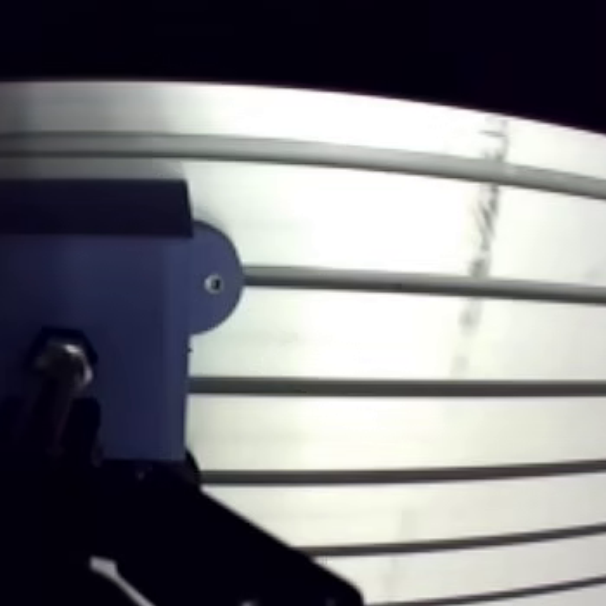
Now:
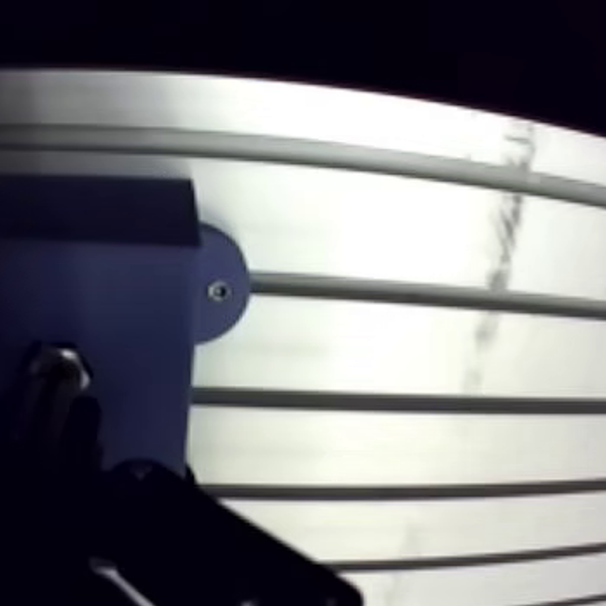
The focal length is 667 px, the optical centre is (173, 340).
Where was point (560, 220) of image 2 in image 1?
[537, 209]
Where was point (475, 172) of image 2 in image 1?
[453, 165]
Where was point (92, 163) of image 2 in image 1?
[92, 168]
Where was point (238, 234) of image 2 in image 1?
[230, 230]
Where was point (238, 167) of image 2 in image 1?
[229, 167]
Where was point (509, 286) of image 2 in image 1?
[491, 273]
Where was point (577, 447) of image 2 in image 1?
[566, 429]
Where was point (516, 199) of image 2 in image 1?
[493, 190]
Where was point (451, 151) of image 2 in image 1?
[429, 147]
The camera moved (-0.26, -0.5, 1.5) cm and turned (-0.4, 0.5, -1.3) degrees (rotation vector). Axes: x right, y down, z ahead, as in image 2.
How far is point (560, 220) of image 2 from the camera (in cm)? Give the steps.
Match in image 1: (537, 209)
Lens distortion: too large to triangulate
Depth by eye ≈ 22.8 cm
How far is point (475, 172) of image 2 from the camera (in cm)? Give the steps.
Match in image 1: (453, 165)
Lens distortion: too large to triangulate
Depth by eye ≈ 22.4 cm
